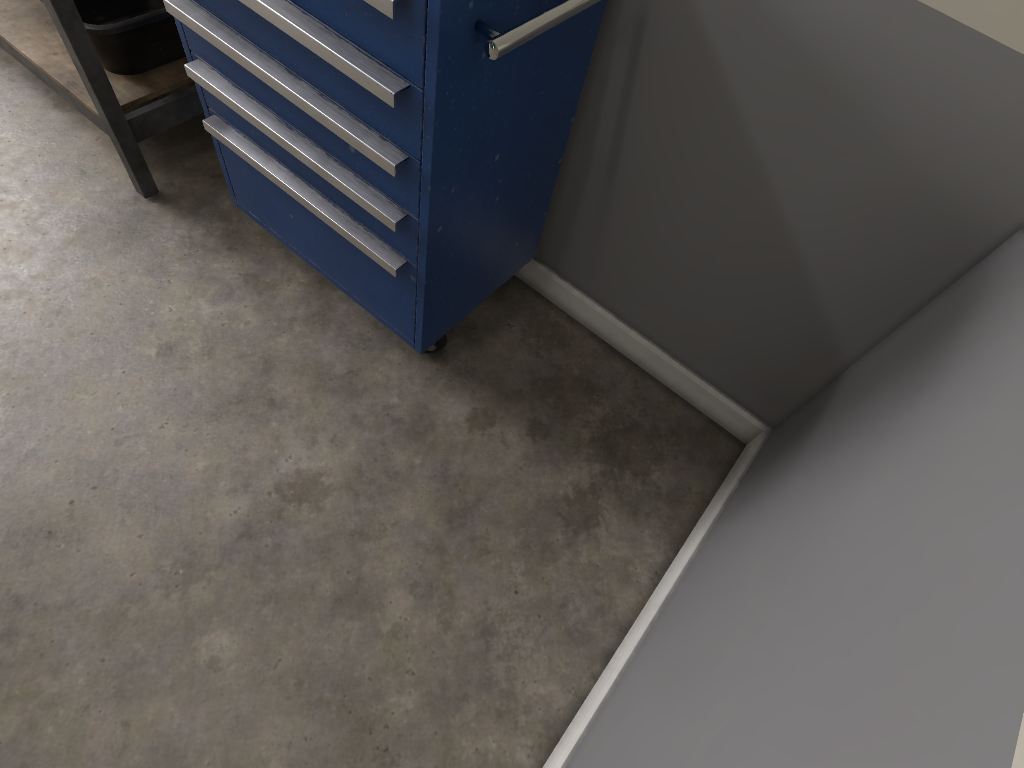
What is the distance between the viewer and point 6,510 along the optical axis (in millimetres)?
1218

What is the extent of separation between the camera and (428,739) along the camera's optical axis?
1137 mm

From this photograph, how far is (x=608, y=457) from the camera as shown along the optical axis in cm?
150.7

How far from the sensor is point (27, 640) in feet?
3.648

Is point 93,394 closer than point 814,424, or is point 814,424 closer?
point 814,424

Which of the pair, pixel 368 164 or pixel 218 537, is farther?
pixel 218 537

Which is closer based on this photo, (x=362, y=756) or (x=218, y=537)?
(x=362, y=756)

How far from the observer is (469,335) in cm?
162.8

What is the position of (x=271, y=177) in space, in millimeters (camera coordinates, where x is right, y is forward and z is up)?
(-512, 1249, 439)

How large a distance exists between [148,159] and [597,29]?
1.411 metres

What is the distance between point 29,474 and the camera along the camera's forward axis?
1.260m

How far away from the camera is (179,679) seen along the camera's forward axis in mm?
1120

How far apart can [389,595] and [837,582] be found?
0.901 m

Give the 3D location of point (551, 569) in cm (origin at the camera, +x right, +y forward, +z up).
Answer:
(9.0, 134.0, -42.3)

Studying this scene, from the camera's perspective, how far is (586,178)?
1.380m

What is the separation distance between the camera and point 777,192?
111.4cm

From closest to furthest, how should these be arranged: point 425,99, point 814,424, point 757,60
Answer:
point 425,99
point 757,60
point 814,424

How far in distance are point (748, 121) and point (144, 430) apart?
1428 mm

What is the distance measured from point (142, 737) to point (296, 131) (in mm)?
1160

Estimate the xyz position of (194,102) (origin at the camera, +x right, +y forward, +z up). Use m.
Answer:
(-0.879, 1.626, 0.779)

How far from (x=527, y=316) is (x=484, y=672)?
931mm

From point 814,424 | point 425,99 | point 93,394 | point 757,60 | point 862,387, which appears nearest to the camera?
point 425,99

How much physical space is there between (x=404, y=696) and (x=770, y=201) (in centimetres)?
120.6
